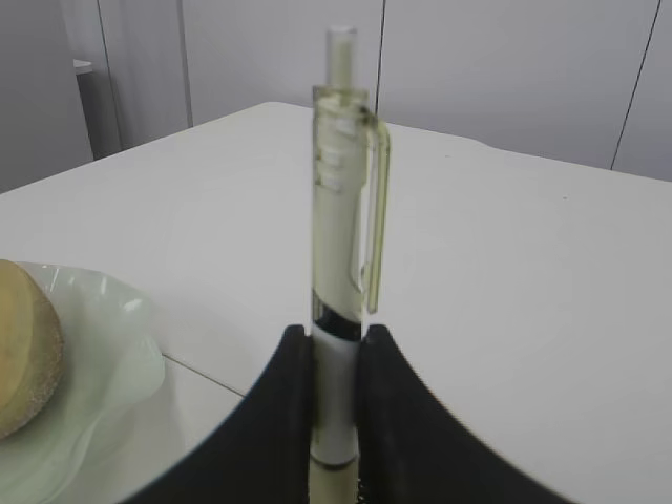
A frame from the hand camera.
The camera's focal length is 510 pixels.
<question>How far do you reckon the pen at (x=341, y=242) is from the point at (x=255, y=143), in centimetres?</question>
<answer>about 70.8 cm</answer>
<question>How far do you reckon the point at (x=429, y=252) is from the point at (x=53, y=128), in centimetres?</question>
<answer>about 103.5 cm</answer>
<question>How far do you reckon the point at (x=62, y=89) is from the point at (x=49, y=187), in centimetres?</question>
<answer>about 66.2 cm</answer>
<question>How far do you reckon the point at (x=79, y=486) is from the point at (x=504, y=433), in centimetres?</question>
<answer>about 24.8 cm</answer>
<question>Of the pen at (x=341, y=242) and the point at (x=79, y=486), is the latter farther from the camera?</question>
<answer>yes</answer>
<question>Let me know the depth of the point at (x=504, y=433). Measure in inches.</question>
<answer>about 12.7 in</answer>
